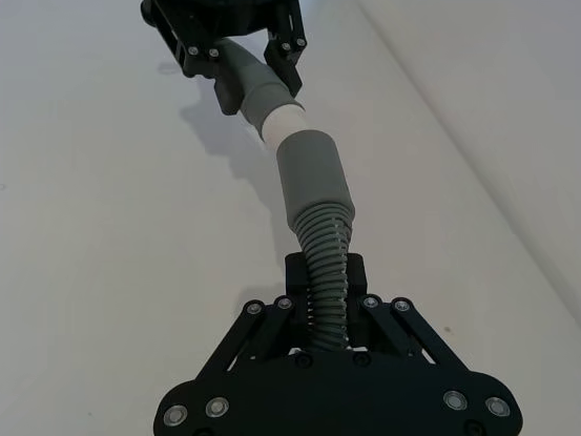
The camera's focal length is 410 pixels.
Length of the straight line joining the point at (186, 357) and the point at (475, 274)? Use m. 0.292 metres
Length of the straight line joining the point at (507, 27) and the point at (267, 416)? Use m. 0.547 metres
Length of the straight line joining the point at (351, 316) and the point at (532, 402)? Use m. 0.260 metres
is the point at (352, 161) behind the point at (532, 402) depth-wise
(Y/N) Y
